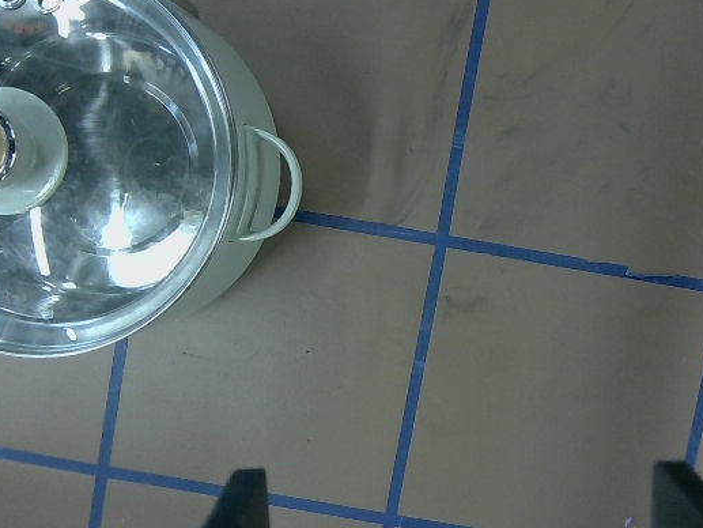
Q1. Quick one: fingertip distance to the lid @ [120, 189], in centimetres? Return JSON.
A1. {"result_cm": 30.7}

